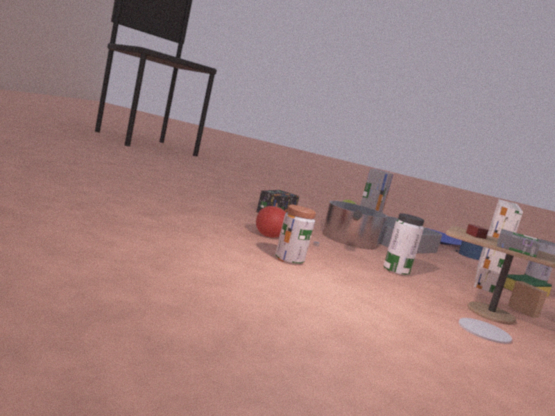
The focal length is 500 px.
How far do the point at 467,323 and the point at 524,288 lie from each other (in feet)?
0.88

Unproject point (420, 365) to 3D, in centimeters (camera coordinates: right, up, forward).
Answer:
(20.5, -22.5, 72.0)

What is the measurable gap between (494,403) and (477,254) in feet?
3.41

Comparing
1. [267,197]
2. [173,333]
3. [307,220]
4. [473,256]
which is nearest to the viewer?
[173,333]

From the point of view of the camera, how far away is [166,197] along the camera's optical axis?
1.45 metres

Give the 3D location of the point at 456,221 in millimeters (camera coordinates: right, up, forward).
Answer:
(905, -68, 2538)

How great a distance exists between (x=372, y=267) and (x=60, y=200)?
0.74 metres

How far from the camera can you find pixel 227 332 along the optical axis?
26.63 inches

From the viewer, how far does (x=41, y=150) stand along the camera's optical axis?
5.610 ft

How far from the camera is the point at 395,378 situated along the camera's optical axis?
66.0 centimetres

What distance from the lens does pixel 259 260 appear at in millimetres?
1043

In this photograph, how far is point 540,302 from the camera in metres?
1.10

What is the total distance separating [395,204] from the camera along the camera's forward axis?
102.99 inches

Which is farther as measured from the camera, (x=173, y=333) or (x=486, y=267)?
(x=486, y=267)

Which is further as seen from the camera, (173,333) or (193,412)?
(173,333)

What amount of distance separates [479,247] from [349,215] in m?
0.53

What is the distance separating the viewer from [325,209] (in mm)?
1925
